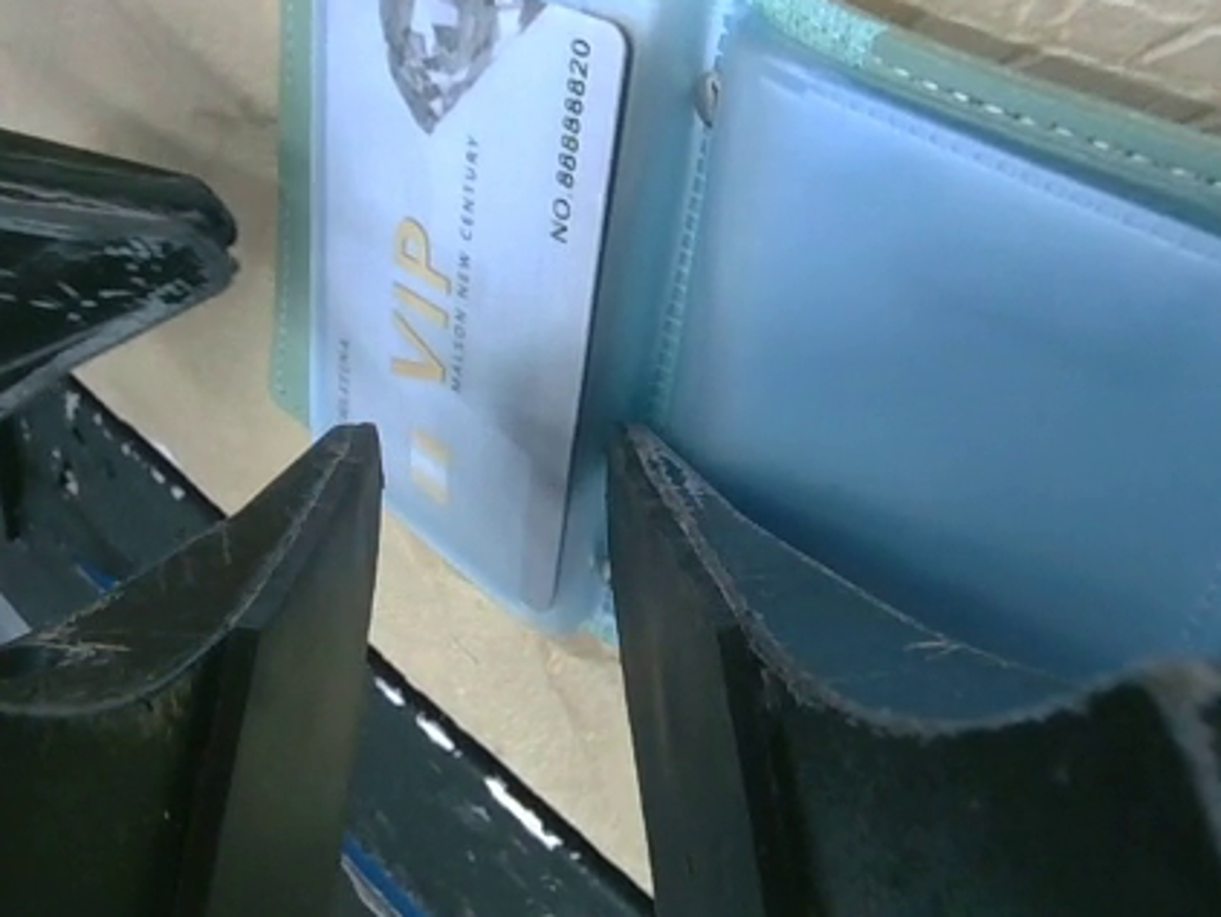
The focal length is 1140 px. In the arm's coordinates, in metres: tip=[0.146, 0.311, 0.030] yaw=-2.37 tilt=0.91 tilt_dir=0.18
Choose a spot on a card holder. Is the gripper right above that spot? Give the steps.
Card holder: pixel (1037, 354)
Where the gripper would land: (518, 437)
Error right in the image ≈ 0.062 m
Error up in the image ≈ 0.034 m
Image right, in the arm's axes = (cos(yaw), sin(yaw)) = (cos(-2.37), sin(-2.37)) = (-0.717, -0.697)
Image up, in the arm's axes = (-sin(yaw), cos(yaw)) = (0.697, -0.717)
Move = error right × image right + error up × image up = 0.062 × (-0.717, -0.697) + 0.034 × (0.697, -0.717) = (-0.021, -0.068) m
Goal = tip + move = (0.146, 0.311) + (-0.021, -0.068) = (0.125, 0.243) m
Distance to move = √((-0.021)² + (-0.068)²) = 0.071 m
Lined up (within 0.02 m)? 0.071 ≥ 0.02, so no
